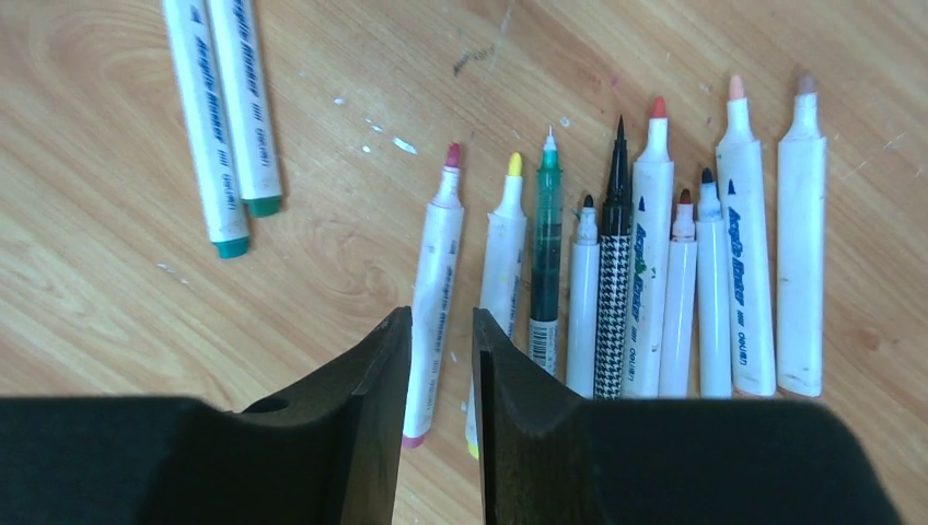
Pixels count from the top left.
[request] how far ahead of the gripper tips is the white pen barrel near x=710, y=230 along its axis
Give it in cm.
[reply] Around 2.4 centimeters forward.
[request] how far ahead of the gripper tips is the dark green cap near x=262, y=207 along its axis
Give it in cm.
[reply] Around 3.5 centimeters forward.
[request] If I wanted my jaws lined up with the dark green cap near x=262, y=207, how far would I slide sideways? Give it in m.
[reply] Something like 0.062 meters left.
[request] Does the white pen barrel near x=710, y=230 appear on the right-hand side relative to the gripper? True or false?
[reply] True.
